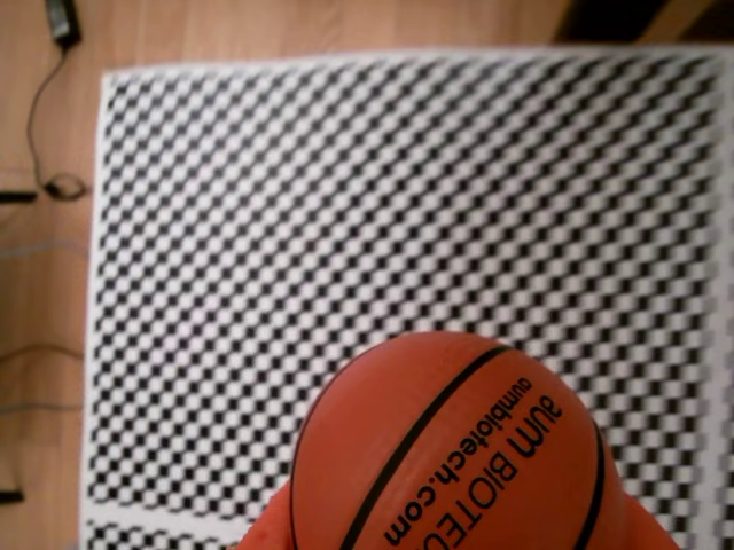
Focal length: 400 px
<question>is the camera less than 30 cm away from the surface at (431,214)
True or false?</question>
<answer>True</answer>
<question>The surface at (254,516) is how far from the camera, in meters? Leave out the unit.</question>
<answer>0.185</answer>
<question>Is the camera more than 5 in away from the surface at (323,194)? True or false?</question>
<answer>True</answer>
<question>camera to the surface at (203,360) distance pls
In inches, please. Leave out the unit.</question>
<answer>7.5</answer>
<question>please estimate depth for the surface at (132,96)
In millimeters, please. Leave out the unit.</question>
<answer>196</answer>
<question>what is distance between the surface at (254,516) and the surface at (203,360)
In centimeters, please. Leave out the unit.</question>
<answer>7.6</answer>
